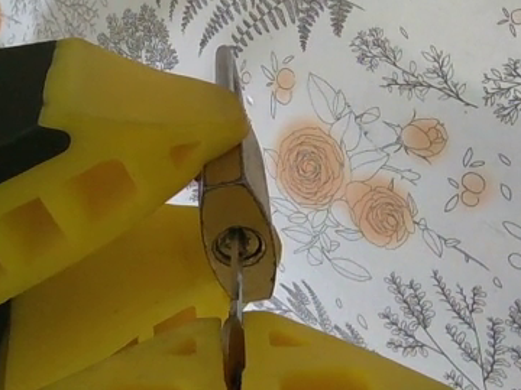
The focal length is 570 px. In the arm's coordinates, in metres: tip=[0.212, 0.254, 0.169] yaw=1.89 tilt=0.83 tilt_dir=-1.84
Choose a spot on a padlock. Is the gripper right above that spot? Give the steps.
Padlock: at (242, 208)
Where the gripper would land: (509, 210)
Gap right in the picture: about -0.001 m
Gap up in the picture: about 0.022 m
Picture right, in the arm's axes = (cos(yaw), sin(yaw)) = (cos(1.89), sin(1.89)) = (-0.314, 0.949)
Picture up, in the arm's axes = (-sin(yaw), cos(yaw)) = (-0.949, -0.314)
Move = gap right * picture right + gap up * picture up = -0.001 * (-0.314, 0.949) + 0.022 * (-0.949, -0.314) = (-0.021, -0.008) m
New position = tip + move = (0.212, 0.254) + (-0.021, -0.008) = (0.191, 0.246) m
Length of the move = sqrt((-0.021)^2 + (-0.008)^2) = 0.022 m
Lined up (within 0.02 m)? 0.022 >= 0.02, so no
